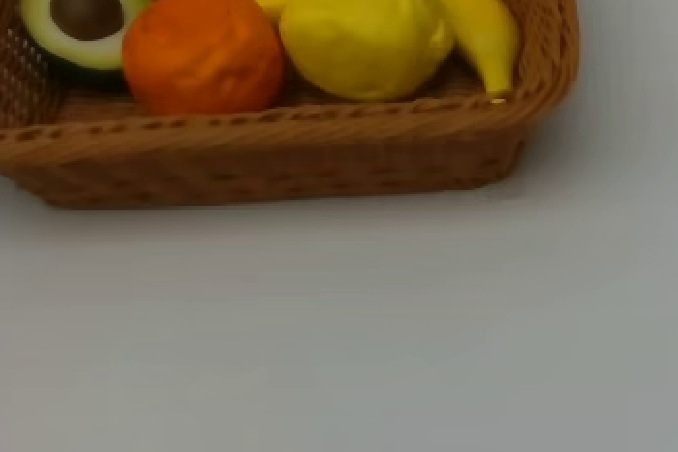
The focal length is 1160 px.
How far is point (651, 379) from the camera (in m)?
0.470
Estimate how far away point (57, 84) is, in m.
0.611
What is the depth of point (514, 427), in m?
0.460
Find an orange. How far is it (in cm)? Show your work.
Location: (202, 51)
Opposite edges: (123, 50), (281, 50)
Size in the image = 281 - 123 = 158 px
Physical size ~ 7.3 cm
Depth = focal length * physical size / size in the image = 1160 * 7.3 / 158 = 53.6 cm
